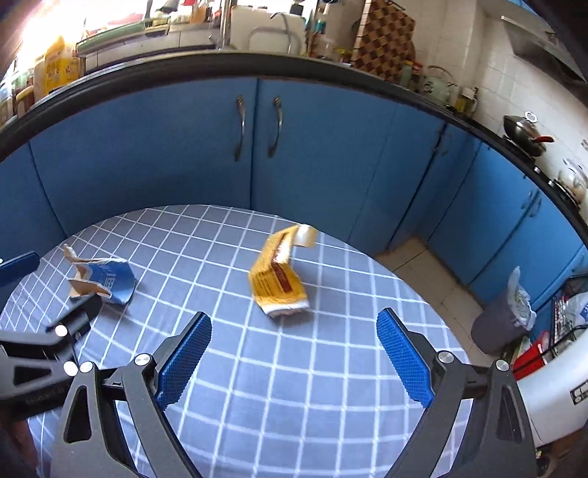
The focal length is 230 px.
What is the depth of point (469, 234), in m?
0.946
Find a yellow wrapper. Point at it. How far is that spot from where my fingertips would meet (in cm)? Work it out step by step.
Where the fingertips would meet: at (295, 312), depth ≈ 12.9 cm
Yellow wrapper: at (278, 289), depth ≈ 17.5 cm
Ahead = object depth − fingertip depth = 17.5 − 12.9 = 4.6 cm
Right of the fingertips ≈ -1.3 cm
Down from the fingertips ≈ -0.6 cm
Total distance = √(ahead² + right² + down²) = √(4.6² + (-1.3)² + (-0.6)²) = 4.8 cm
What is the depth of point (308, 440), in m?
0.112
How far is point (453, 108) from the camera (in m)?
0.930
